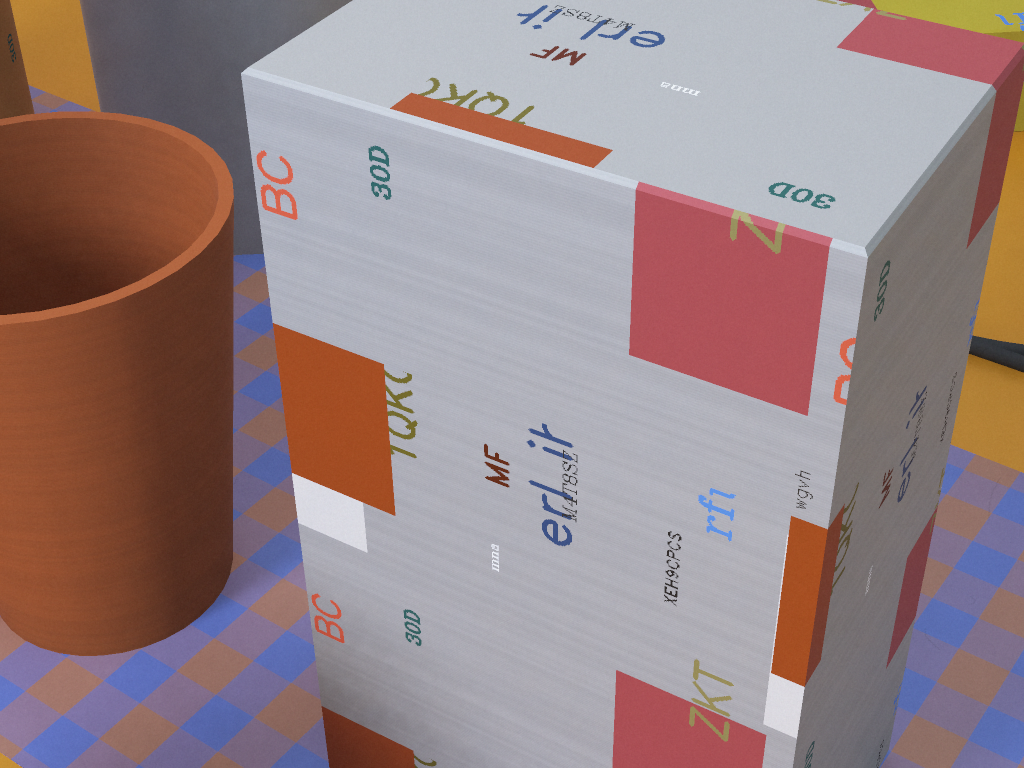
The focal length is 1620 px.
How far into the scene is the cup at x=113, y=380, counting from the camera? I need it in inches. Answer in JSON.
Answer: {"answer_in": 12.1}
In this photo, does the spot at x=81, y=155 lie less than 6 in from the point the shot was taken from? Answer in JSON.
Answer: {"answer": false}
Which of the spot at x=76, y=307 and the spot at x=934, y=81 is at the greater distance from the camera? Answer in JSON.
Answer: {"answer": "spot at x=76, y=307"}
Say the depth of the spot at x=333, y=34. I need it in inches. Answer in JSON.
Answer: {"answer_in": 9.5}
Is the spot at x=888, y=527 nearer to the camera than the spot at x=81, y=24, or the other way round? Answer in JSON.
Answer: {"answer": "spot at x=888, y=527"}
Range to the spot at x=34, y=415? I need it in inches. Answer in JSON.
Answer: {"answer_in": 12.1}
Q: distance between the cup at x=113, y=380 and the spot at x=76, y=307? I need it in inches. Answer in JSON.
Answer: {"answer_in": 0.8}
